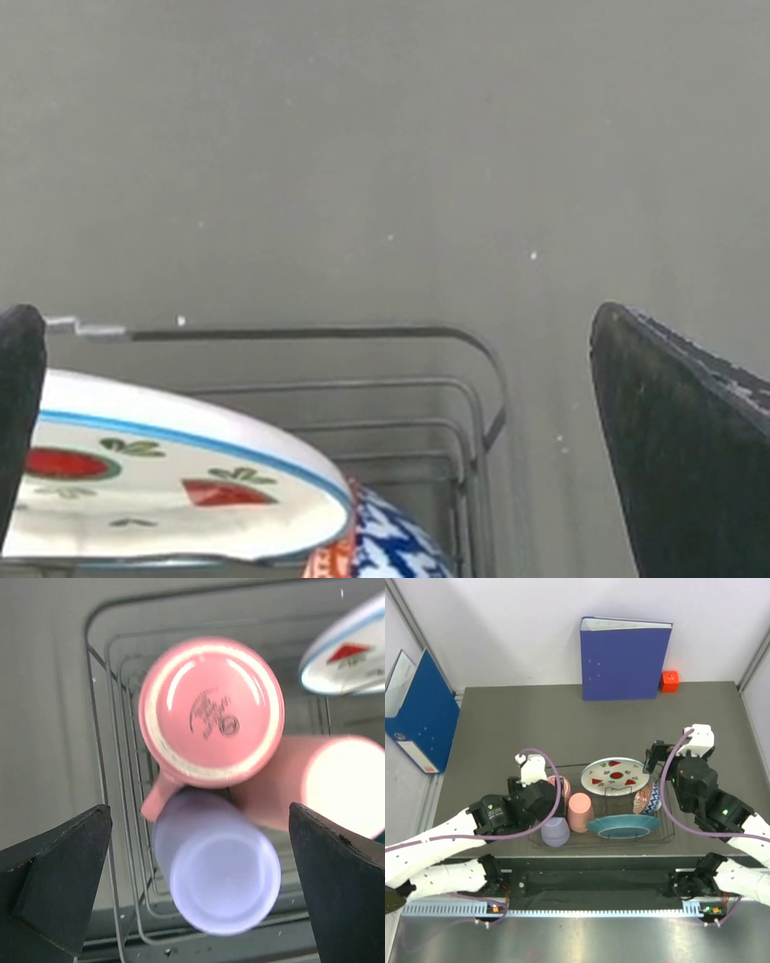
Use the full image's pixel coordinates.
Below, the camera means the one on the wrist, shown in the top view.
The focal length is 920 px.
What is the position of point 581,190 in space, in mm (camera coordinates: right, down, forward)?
(93, -47, 438)

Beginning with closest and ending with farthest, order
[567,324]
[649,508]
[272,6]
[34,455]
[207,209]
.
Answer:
[649,508] < [34,455] < [567,324] < [207,209] < [272,6]

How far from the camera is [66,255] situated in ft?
1.51

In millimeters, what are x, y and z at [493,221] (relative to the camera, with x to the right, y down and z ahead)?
(51, -33, 438)

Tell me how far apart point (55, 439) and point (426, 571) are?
4.56 inches

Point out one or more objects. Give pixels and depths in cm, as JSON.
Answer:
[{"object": "white plate", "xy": [59, 450], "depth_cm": 27.8}]

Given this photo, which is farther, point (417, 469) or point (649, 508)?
point (417, 469)

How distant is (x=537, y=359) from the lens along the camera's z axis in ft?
1.35

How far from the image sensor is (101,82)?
19.63 inches

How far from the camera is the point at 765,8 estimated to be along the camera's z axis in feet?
1.52

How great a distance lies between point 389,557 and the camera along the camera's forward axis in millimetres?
273

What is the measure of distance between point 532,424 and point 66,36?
341 mm

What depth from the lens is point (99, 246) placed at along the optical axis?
458 mm

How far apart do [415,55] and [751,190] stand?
0.589ft

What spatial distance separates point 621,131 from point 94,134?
275 millimetres

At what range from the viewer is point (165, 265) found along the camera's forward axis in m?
0.45

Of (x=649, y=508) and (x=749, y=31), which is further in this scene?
(x=749, y=31)

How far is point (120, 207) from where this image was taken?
1.529 feet
